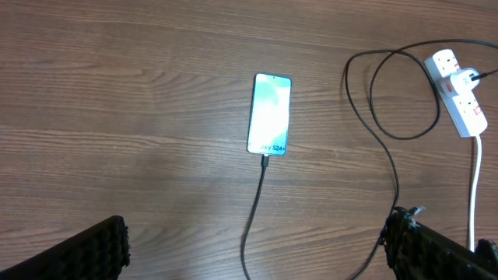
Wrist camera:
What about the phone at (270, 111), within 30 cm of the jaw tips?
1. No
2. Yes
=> 1.
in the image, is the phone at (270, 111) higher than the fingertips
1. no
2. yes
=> 2.
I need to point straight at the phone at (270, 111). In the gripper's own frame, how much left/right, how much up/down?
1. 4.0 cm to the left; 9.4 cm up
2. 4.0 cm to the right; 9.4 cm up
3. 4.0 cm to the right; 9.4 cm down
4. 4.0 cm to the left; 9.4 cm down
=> 3.
